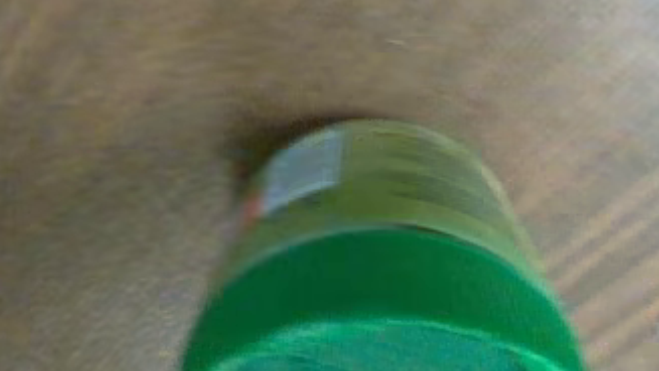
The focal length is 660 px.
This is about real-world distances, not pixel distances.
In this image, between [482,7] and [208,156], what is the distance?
0.230 ft

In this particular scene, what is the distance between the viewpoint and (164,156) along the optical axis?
160mm

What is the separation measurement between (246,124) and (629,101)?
0.282 feet

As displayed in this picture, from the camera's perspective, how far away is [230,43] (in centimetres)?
14.9

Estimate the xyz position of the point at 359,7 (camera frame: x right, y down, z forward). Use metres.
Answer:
(0.006, -0.038, 0.146)

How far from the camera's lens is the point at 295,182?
12.3 cm

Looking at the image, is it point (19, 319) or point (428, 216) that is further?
point (19, 319)

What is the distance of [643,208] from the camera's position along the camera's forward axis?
0.16 meters

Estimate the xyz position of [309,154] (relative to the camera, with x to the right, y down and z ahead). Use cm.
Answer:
(-0.4, -0.6, 13.6)

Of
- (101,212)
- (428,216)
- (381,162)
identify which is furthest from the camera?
(101,212)

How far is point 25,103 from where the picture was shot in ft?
0.51

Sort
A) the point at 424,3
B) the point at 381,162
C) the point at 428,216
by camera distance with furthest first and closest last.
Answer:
1. the point at 424,3
2. the point at 381,162
3. the point at 428,216

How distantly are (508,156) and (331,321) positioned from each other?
9.0cm

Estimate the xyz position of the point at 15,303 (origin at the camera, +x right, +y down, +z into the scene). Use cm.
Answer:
(-9.0, 3.3, 17.8)

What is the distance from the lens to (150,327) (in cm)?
17.9

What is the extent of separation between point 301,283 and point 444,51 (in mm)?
79

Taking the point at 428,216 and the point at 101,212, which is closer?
the point at 428,216

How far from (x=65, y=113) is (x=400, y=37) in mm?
81

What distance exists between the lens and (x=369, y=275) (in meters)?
0.09

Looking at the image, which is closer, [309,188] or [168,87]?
[309,188]

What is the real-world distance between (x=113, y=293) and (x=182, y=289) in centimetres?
2.0

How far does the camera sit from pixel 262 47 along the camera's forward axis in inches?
5.89

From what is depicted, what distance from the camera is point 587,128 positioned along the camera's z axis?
15.4 cm
